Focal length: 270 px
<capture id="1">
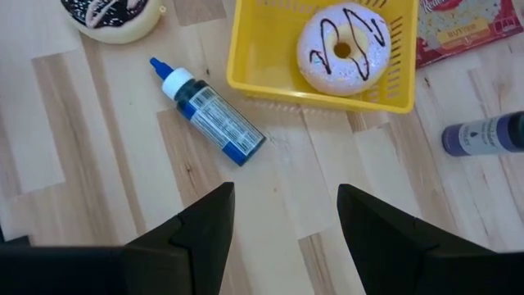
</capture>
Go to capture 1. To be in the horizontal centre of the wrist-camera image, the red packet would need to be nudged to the left.
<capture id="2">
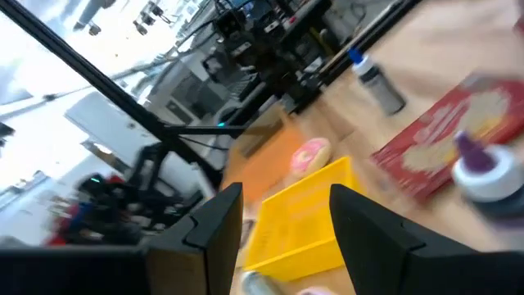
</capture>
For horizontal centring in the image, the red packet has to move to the left.
